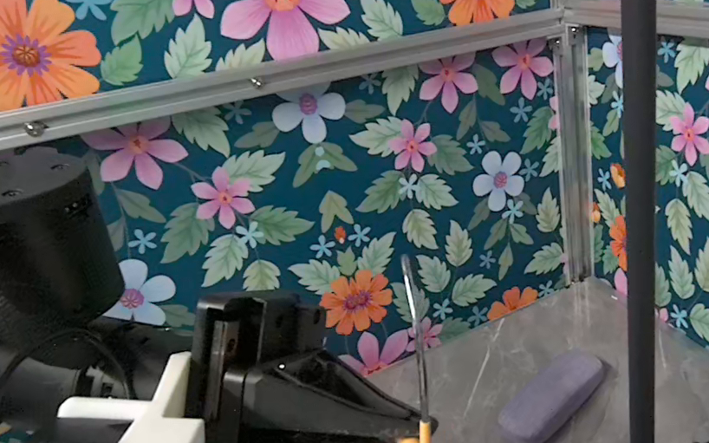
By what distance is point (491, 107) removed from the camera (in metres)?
0.84

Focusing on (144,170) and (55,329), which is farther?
(144,170)

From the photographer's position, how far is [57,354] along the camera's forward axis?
29.6 centimetres

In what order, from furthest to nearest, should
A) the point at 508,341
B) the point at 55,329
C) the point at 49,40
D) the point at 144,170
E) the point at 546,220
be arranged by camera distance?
the point at 546,220 > the point at 508,341 > the point at 144,170 > the point at 49,40 > the point at 55,329

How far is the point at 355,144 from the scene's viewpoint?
79.3 cm

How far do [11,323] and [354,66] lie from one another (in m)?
0.52

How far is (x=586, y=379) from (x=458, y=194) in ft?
1.04

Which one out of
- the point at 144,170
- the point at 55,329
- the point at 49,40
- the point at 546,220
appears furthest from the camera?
the point at 546,220

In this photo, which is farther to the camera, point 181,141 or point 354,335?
point 354,335

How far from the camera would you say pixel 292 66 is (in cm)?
71.9

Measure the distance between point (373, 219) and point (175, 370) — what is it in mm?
590

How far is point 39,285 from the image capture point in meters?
0.28

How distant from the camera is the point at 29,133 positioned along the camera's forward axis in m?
0.65

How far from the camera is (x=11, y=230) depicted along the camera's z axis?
0.28 meters

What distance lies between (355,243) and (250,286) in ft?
0.48

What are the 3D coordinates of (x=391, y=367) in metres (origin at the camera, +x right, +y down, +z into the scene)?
(0.061, 0.202, 0.862)

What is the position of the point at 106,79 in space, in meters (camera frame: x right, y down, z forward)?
(-0.238, -0.131, 0.684)

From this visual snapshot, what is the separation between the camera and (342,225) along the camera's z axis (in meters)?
0.82

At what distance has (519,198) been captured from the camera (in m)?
0.90

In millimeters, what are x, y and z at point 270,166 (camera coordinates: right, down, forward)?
(-91, -60, 767)

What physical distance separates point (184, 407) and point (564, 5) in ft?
2.39

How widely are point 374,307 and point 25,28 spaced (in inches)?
19.08

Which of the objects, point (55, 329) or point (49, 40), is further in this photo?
point (49, 40)
